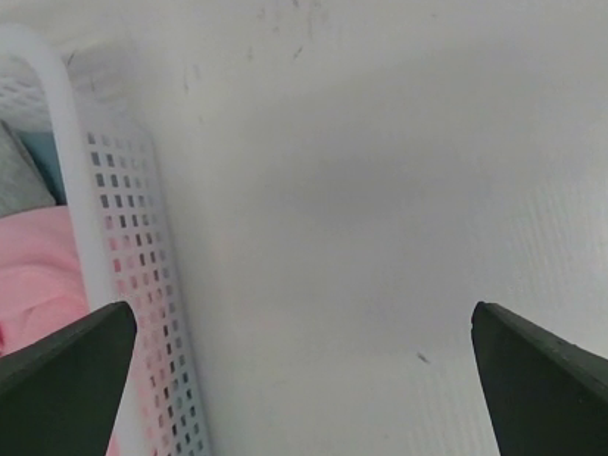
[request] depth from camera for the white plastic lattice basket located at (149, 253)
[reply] The white plastic lattice basket located at (149, 253) sits 322 millimeters from the camera.
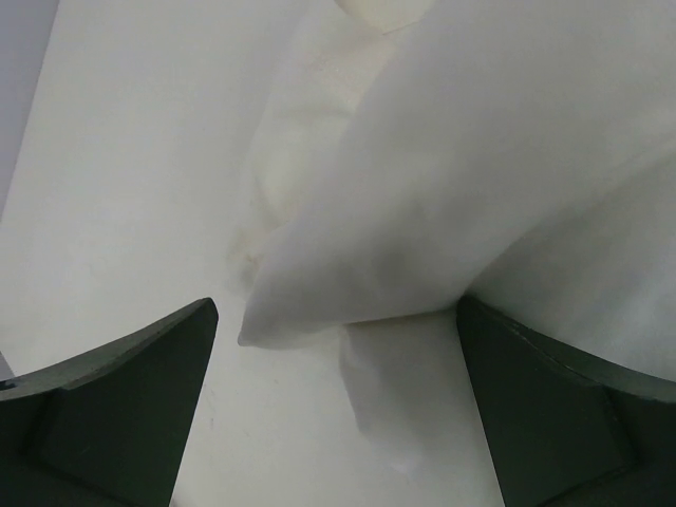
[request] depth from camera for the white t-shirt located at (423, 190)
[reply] The white t-shirt located at (423, 190) sits 138 millimeters from the camera.
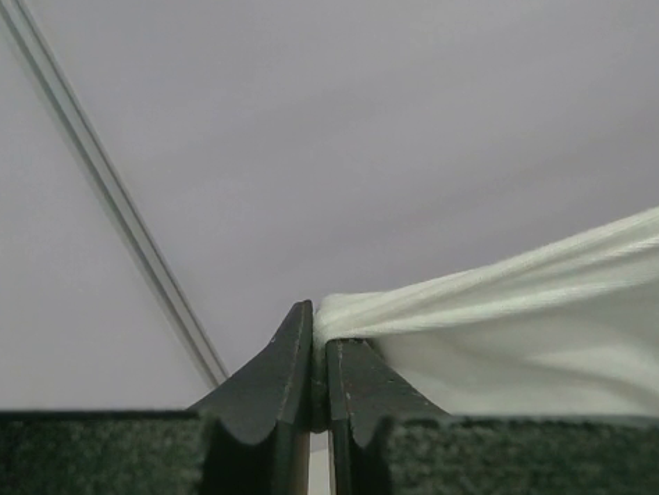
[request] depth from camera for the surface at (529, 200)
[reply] The surface at (529, 200) sits 747 millimeters from the camera.
